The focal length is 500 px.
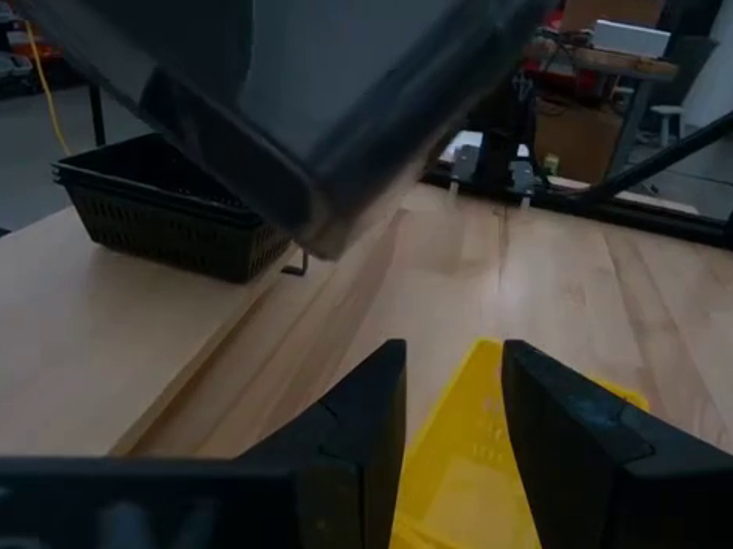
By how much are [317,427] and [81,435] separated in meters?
0.25

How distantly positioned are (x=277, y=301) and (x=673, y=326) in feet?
1.33

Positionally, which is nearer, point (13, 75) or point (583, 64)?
point (583, 64)

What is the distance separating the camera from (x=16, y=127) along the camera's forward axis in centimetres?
350.1

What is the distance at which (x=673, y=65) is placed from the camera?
2003 mm

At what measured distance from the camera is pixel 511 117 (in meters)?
0.69

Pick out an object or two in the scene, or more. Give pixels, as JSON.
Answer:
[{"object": "black mesh basket", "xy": [165, 214]}]

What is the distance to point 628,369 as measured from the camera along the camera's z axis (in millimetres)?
423

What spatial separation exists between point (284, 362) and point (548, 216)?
52.2 centimetres

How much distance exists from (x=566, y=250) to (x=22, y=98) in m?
4.65

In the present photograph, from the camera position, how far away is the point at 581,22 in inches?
94.47

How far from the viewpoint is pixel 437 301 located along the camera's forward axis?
488mm

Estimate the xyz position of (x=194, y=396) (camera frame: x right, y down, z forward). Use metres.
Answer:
(-0.113, 0.081, 0.346)

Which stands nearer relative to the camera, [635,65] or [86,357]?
[86,357]

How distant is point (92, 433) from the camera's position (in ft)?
0.89

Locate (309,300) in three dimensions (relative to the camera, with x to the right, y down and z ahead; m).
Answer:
(-0.050, 0.023, 0.464)

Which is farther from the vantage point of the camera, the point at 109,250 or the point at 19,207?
the point at 19,207

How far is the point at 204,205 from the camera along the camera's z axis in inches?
14.21
